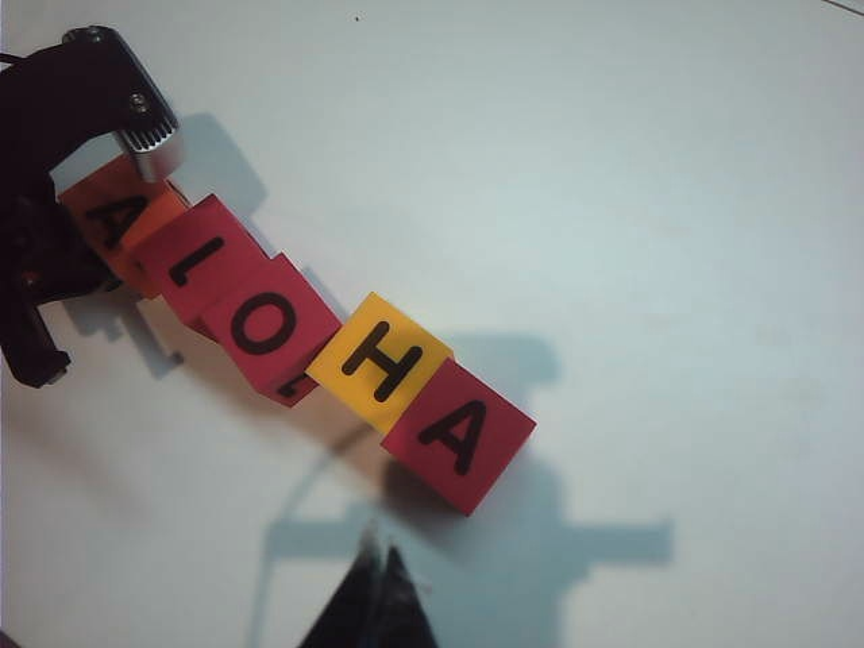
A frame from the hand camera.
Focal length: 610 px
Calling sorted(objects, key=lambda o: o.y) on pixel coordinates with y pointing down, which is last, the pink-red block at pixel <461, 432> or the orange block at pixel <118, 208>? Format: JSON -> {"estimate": "the pink-red block"}
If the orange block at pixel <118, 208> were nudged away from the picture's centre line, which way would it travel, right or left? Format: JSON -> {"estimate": "left"}
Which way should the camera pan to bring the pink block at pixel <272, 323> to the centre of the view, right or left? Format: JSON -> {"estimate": "left"}
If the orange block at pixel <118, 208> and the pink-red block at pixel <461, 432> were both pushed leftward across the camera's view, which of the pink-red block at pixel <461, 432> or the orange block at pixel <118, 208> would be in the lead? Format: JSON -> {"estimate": "the orange block"}
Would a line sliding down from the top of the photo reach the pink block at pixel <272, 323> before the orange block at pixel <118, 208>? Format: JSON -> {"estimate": "no"}
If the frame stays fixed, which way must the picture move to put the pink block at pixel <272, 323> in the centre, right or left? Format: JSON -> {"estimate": "right"}
